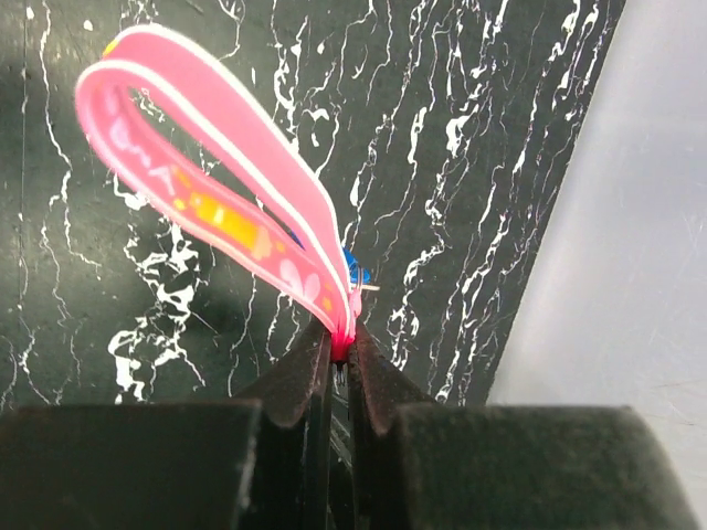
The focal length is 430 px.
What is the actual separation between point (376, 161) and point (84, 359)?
0.284 meters

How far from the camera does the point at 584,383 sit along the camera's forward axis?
0.614 metres

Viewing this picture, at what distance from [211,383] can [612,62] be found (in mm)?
629

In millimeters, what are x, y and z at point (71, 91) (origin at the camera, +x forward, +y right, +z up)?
(251, -161, 104)

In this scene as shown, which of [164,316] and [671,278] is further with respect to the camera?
[671,278]

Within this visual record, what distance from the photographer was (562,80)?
510 mm

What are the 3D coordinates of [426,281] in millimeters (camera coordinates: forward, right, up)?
(498, 93, -15)

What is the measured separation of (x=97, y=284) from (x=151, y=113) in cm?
12.2

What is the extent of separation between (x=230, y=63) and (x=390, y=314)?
0.972 ft

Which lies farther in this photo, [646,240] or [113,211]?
[646,240]

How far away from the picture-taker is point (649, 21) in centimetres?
55.4

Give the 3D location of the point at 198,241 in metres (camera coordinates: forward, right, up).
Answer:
(0.326, -0.111, 0.020)

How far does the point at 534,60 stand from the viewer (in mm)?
470

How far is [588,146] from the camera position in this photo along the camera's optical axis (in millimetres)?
598

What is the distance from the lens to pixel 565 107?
0.533 m

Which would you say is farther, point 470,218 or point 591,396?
point 591,396

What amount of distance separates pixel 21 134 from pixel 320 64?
20.5 centimetres

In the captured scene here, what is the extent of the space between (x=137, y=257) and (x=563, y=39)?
504mm

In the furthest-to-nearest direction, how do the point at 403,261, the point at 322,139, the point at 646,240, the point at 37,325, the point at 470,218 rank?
the point at 646,240 > the point at 470,218 > the point at 403,261 > the point at 322,139 > the point at 37,325

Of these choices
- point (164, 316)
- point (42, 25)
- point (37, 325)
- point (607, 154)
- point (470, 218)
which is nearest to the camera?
point (42, 25)

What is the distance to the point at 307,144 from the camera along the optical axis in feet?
1.150

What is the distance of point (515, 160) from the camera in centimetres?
51.3

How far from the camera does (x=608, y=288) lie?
0.590 metres
